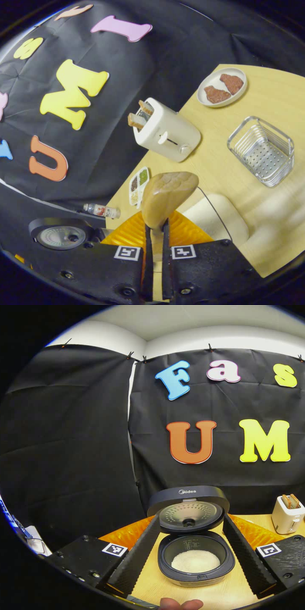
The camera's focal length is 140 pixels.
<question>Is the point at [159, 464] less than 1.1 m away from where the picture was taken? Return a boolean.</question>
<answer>true</answer>
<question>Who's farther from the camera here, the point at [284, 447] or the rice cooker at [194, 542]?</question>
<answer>the point at [284, 447]</answer>
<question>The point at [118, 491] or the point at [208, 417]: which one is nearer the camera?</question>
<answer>the point at [208, 417]</answer>
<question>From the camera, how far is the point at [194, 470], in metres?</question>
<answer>0.817 m</answer>
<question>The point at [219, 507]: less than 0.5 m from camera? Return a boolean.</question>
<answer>true</answer>
